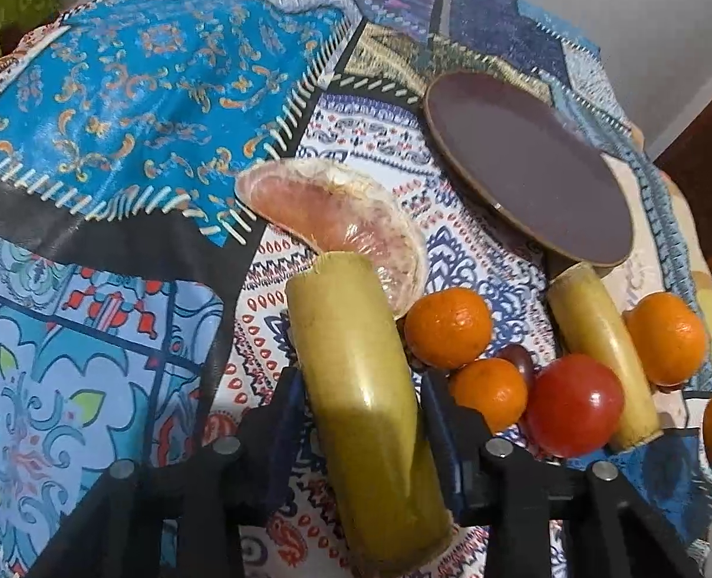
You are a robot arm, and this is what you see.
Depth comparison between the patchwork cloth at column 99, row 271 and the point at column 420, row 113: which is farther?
The point at column 420, row 113
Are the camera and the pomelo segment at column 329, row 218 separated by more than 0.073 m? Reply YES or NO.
YES
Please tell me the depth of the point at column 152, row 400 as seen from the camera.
0.12 m
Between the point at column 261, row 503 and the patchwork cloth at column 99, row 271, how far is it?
0.13 m
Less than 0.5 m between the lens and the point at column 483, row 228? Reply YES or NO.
YES
